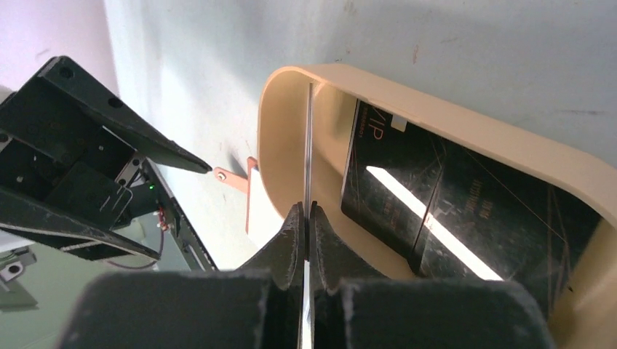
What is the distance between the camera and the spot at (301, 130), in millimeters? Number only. 223
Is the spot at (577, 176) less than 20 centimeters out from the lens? Yes
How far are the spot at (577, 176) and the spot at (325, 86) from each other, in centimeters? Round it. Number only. 14
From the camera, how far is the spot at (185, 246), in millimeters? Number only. 614
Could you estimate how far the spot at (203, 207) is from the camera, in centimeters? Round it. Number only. 48
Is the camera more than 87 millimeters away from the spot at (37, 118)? Yes
